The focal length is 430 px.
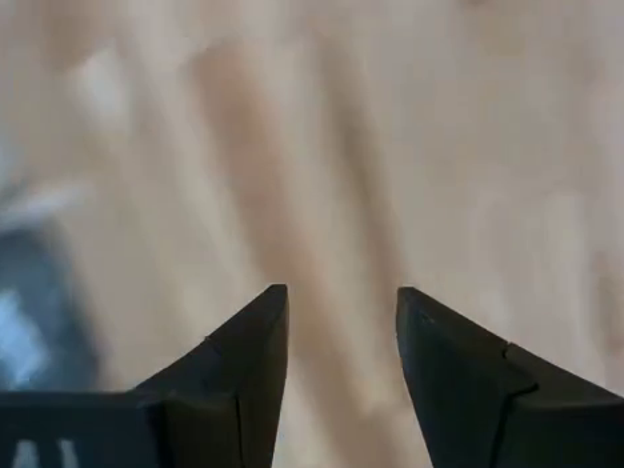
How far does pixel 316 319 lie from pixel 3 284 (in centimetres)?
23.7

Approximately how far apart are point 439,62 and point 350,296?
131 millimetres

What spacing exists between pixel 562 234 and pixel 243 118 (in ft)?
0.562

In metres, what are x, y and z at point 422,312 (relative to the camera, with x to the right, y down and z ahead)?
(0.023, 0.016, 0.090)

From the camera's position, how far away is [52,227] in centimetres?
29.1

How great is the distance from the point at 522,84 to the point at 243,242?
0.165 meters

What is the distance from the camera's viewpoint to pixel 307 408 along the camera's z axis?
285 millimetres

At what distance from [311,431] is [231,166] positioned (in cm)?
18.4

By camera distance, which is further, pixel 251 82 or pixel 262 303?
pixel 251 82

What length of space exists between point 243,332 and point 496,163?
6.71 inches

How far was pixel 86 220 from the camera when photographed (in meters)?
0.282

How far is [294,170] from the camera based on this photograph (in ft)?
0.768

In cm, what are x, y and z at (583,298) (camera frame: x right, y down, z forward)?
(13.6, 3.2, 21.5)

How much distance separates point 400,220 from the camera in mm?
228

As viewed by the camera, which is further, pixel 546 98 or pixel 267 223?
pixel 267 223

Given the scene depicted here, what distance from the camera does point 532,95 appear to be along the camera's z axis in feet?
0.634

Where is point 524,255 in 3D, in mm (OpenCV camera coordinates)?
(107, 11, 217)

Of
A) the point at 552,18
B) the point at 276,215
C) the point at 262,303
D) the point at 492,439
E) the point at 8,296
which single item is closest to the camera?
the point at 492,439

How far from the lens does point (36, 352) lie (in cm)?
32.2

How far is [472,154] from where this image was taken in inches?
8.17

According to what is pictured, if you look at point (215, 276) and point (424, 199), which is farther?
point (215, 276)

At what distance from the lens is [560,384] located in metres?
0.062

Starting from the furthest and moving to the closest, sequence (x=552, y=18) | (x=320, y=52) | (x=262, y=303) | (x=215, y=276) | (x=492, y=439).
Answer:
(x=215, y=276)
(x=320, y=52)
(x=552, y=18)
(x=262, y=303)
(x=492, y=439)
